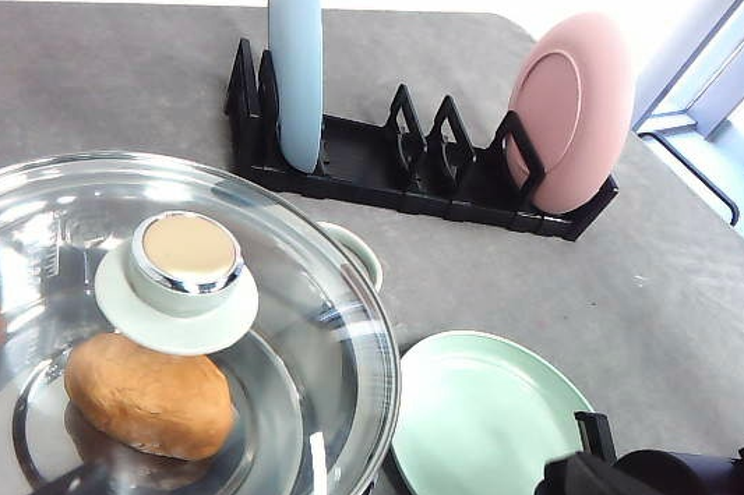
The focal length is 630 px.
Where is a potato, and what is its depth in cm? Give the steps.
Location: (159, 403)
Opposite edges: (65, 376), (231, 418)
Size in pixels = √((231 - 65)² + (418 - 376)²) = 171 px
True size ≈ 9.0 cm
Distance = focal length · true size / size in pixels = 630 · 9.0 / 171 = 33.2 cm
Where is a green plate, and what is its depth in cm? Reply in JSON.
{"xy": [489, 410], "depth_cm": 53.9}
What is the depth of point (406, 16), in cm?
98.3
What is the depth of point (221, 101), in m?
0.678
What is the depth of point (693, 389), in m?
0.652
